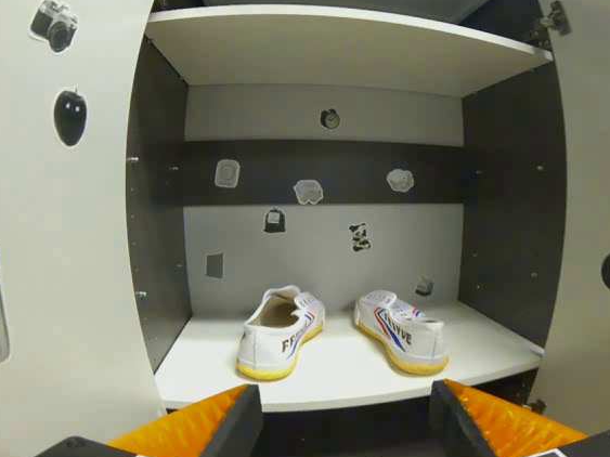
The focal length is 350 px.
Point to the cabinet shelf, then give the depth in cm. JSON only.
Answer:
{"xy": [339, 374], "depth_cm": 36.1}

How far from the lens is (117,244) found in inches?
11.15

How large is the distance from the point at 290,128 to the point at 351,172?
0.130 meters

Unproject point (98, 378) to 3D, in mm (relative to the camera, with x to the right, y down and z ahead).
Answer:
(-165, 132, 211)

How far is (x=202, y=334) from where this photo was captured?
18.45 inches

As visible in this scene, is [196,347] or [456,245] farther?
[456,245]

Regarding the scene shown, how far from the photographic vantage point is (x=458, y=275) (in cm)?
56.7

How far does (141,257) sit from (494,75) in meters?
0.554

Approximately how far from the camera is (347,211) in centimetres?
55.6

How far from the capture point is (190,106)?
53.3 centimetres

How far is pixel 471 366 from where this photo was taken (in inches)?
13.63

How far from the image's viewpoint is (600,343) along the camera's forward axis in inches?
9.38

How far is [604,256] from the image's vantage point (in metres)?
0.253

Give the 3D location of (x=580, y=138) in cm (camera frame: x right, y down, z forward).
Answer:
(30.5, -11.6, 28.4)

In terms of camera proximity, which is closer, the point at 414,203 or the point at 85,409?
the point at 85,409

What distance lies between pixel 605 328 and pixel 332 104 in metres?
0.534

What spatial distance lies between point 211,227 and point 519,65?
544 millimetres

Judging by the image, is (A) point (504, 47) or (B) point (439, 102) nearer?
(A) point (504, 47)
